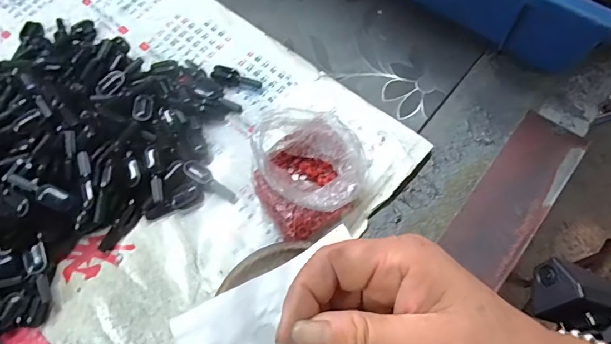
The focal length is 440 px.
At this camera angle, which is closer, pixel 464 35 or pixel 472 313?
pixel 472 313

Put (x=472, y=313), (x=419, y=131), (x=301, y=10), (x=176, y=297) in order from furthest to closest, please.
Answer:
(x=301, y=10)
(x=419, y=131)
(x=176, y=297)
(x=472, y=313)

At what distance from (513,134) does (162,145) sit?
0.26 metres

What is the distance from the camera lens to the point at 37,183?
291mm

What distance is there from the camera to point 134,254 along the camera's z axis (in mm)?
310

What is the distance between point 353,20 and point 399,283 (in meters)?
0.27

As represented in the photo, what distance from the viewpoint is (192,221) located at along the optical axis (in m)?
0.32

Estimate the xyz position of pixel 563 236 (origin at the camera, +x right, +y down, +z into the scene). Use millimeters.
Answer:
(560, 139, 948)

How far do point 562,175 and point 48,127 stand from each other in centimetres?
37.7

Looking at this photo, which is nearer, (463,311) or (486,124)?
(463,311)

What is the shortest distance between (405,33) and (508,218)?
0.18 metres

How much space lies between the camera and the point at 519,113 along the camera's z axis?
0.34 meters

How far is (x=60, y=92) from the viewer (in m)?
0.33

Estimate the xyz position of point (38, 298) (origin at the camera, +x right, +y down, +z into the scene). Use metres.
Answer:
(-0.176, 0.083, 0.288)

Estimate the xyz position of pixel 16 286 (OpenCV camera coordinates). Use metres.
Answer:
(-0.192, 0.077, 0.292)

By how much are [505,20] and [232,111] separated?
8.60 inches

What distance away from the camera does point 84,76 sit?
1.108ft

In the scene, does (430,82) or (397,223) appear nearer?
(397,223)

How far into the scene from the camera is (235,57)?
1.227 ft

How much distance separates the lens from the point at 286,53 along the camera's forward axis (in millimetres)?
370

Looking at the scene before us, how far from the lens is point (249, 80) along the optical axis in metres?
0.36

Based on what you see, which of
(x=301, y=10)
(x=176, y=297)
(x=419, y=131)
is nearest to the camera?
(x=176, y=297)

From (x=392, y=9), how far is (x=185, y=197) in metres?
0.24
